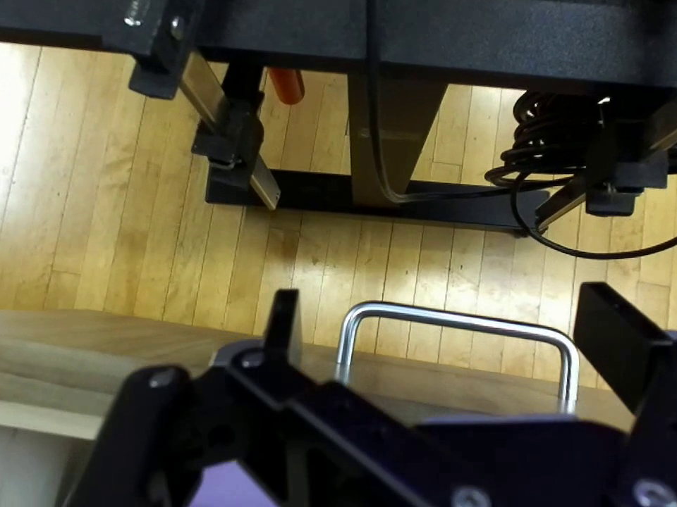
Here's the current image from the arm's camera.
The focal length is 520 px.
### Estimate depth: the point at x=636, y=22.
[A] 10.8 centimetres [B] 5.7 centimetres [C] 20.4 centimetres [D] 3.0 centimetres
C

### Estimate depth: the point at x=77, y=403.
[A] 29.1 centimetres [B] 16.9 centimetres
B

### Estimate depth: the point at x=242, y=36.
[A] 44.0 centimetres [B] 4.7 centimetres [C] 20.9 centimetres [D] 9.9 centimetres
C

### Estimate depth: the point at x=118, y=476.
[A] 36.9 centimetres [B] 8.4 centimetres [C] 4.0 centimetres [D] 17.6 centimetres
B

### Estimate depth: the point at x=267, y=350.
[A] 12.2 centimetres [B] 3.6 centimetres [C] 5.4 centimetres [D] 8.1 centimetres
A

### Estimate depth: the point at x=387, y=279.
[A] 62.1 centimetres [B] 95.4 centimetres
B

